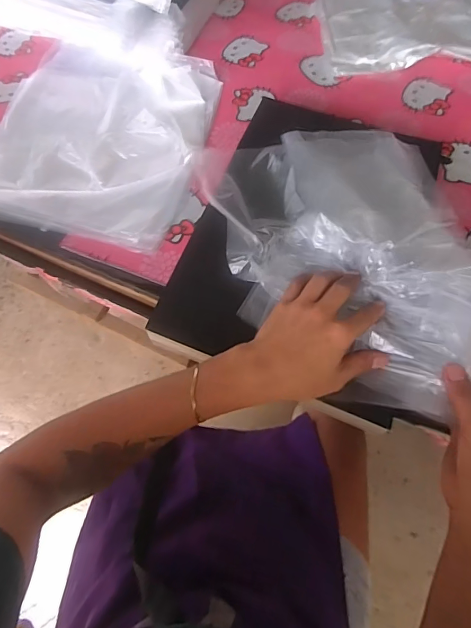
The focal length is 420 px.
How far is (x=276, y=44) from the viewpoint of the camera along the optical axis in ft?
2.286

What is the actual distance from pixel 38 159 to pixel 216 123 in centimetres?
28.0

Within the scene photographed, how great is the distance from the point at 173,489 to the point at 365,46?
2.526ft

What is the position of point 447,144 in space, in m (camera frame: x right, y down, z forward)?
(0.324, -0.263, 0.619)

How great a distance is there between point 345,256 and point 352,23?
535 mm

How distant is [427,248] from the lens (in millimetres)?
434

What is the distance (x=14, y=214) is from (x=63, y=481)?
1.201 ft

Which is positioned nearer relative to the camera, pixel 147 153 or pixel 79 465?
pixel 79 465

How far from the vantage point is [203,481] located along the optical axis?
2.083 feet

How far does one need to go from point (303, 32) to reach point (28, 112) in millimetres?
517

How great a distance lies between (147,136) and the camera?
0.594m

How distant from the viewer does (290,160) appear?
19.90 inches

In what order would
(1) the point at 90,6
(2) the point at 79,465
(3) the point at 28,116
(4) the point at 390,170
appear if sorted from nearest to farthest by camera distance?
(2) the point at 79,465 → (4) the point at 390,170 → (1) the point at 90,6 → (3) the point at 28,116

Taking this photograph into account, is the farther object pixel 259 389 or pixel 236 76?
pixel 236 76

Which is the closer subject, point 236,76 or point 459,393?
point 459,393

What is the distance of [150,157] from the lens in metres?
0.585

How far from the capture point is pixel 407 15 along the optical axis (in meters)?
0.696

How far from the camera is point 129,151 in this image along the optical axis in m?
0.588

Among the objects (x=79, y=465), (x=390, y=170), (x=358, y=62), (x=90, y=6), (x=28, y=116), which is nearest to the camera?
(x=79, y=465)

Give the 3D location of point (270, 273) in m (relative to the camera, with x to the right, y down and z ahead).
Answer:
(0.038, -0.049, 0.460)

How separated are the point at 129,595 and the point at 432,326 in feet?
1.396

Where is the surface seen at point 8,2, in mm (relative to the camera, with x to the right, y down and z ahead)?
(-393, -537, 609)

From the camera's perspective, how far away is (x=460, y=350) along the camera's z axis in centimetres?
40.5
